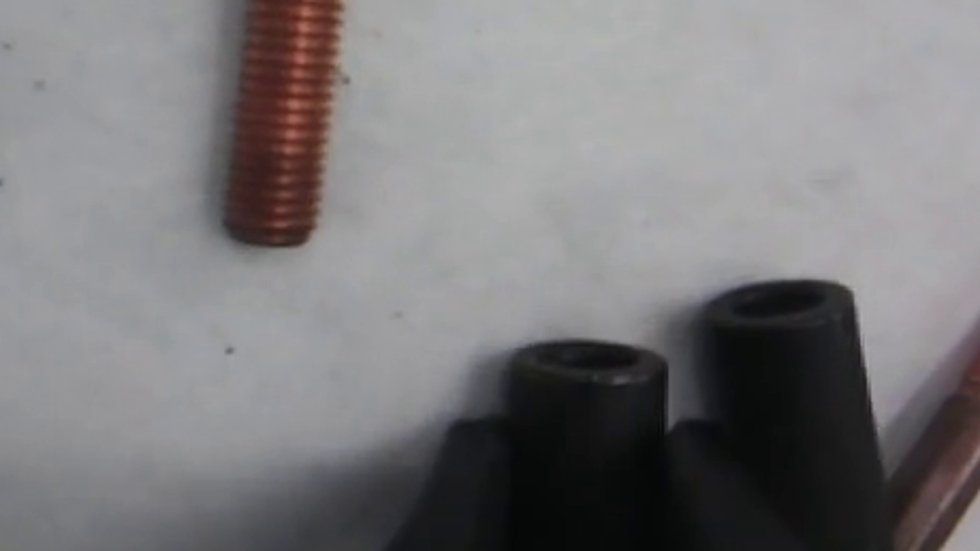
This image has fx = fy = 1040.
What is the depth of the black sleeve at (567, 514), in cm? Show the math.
Real size ≈ 1.4 cm
Edge pixels: (509, 514), (660, 514)
Size in the image = 660 - 509 = 151 px
Depth = focal length × real size / size in the image = 1040 × 1.4 / 151 = 9.6 cm
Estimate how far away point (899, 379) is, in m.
0.141
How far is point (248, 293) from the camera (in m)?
0.108
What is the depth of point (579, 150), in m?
0.120
